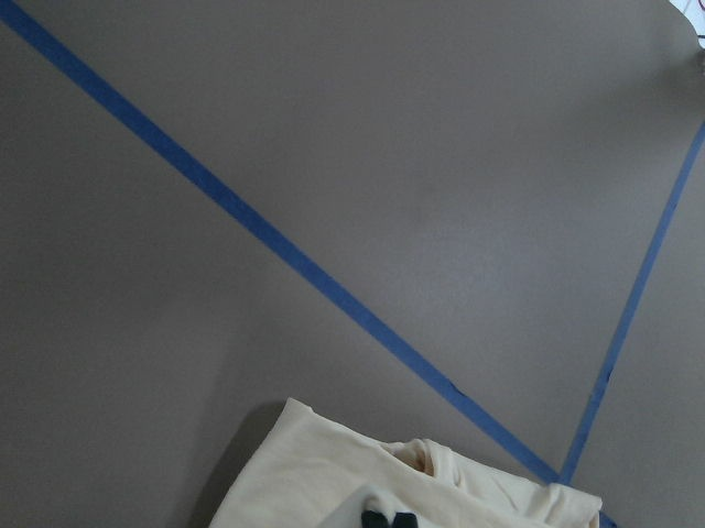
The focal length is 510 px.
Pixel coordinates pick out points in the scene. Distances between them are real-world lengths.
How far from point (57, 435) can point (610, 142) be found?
394 mm

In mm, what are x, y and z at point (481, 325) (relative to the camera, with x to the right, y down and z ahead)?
(77, 35, 305)

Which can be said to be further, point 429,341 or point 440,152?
point 440,152

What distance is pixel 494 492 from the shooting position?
281 mm

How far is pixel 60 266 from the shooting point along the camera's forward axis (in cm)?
21.7

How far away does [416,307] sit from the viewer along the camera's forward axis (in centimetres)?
28.8

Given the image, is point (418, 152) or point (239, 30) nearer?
point (239, 30)

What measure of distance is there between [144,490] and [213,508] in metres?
0.031

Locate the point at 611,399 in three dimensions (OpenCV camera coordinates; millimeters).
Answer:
(173, 89, 342)

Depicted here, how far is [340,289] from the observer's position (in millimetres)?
270

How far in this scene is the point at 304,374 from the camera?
0.832ft

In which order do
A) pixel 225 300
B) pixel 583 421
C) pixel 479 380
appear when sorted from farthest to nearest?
pixel 583 421 > pixel 479 380 > pixel 225 300

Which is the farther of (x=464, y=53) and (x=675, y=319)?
(x=675, y=319)

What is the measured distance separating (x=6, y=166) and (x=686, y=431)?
44.8cm

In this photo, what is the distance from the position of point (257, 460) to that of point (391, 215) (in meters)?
0.147

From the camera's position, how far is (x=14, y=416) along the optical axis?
0.202 meters

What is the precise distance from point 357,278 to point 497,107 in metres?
0.160

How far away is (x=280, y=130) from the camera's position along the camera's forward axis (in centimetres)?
27.0

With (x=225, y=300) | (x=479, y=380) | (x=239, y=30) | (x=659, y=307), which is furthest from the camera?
(x=659, y=307)

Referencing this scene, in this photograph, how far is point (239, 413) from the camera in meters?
0.238

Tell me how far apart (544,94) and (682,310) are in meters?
0.196

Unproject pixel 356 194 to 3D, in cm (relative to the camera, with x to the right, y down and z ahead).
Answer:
(0.2, -4.0, 28.4)

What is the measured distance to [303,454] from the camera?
0.243 meters
